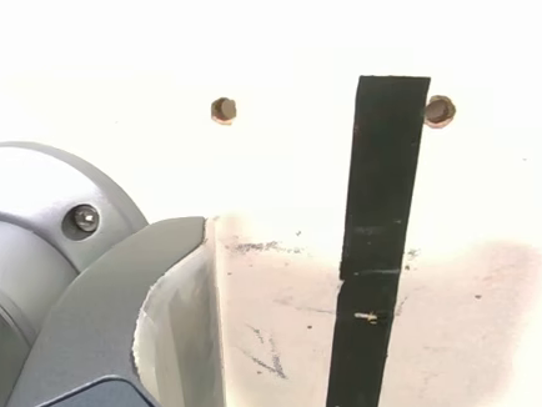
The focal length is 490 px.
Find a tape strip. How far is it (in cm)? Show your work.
Pixel: (374, 255)
Endpoints: (343, 245), (403, 254)
Size in pixels = sqrt((403 - 343)**2 + (254 - 245)**2) = 61 px
Real size ~ 2.0 cm
Distance from the camera = focal length * real size / size in pixels = 490 * 2.0 / 61 = 16.1 cm
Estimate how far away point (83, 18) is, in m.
0.153
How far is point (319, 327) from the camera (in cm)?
18.3
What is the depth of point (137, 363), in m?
0.076
